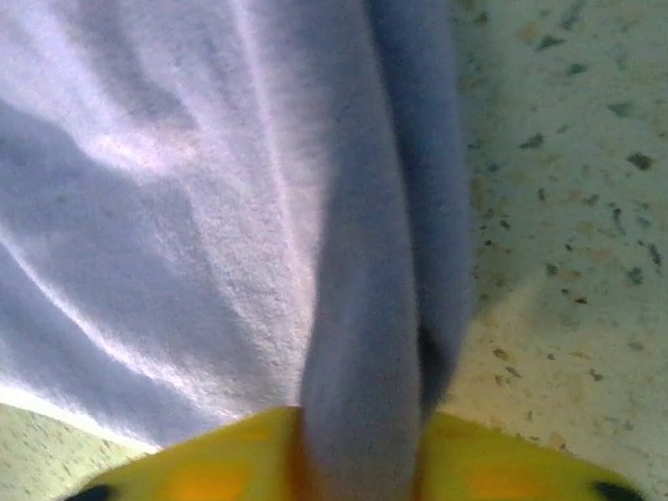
Prompt: Camera-to-spot at pixel [465, 127] range? Reply in plain English.
Response: The spot at pixel [465, 127] has a depth from the camera of 0.07 m.

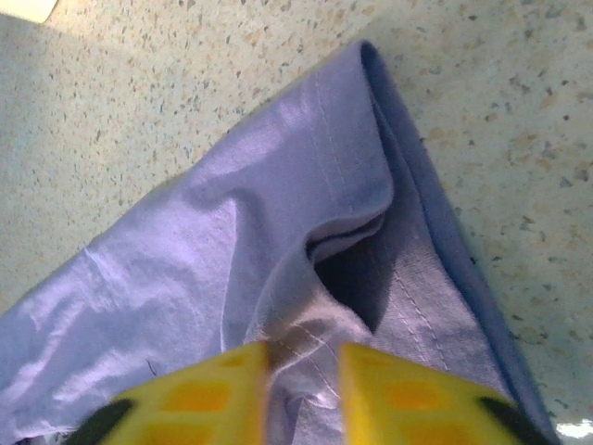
Prompt: Camera-to-spot at pixel [393, 322] range? Reply in plain English.
Response: The spot at pixel [393, 322] has a depth from the camera of 0.11 m.

